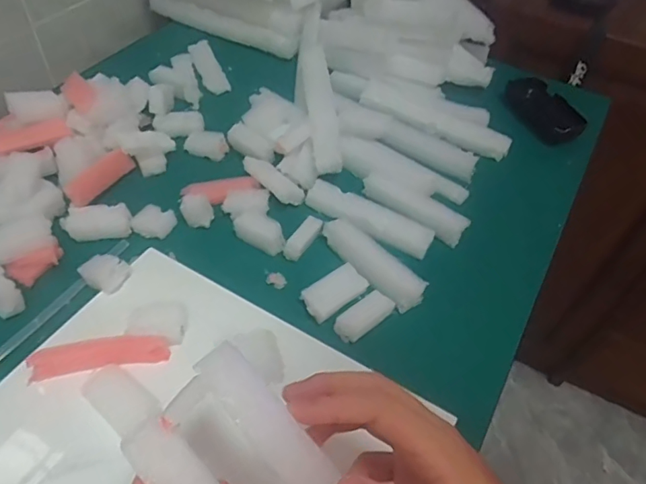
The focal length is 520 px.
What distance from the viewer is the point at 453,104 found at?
2.069ft

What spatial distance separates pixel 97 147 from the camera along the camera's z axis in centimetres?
52.8

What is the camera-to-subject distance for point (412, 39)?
63.3 centimetres

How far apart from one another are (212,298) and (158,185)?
0.18m

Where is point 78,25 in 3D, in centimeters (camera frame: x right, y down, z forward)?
(-32.9, -29.1, 70.1)

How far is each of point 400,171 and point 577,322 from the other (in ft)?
2.66

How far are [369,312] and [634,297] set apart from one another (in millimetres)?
818

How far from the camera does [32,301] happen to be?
440 mm

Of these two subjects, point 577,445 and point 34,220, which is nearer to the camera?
point 34,220

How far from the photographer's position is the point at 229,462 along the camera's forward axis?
0.24m

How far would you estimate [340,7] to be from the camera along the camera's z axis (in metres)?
0.72

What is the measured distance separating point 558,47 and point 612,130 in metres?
0.18

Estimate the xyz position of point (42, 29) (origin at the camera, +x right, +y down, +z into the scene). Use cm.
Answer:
(-35.5, -26.8, 65.8)

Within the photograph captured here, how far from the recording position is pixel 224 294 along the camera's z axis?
444 millimetres

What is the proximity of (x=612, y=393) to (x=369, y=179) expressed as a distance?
39.59 inches

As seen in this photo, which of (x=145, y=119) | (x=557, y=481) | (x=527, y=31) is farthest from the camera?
(x=557, y=481)

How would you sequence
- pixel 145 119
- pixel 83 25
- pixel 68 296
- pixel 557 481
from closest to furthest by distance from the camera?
pixel 68 296
pixel 145 119
pixel 83 25
pixel 557 481

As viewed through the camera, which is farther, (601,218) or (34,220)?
(601,218)

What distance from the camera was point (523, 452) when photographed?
3.736ft

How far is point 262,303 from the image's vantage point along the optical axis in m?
0.45

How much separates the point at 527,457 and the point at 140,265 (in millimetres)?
1010

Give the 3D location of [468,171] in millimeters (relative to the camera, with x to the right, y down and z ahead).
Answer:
(158, -77, 565)

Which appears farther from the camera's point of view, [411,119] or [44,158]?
[411,119]
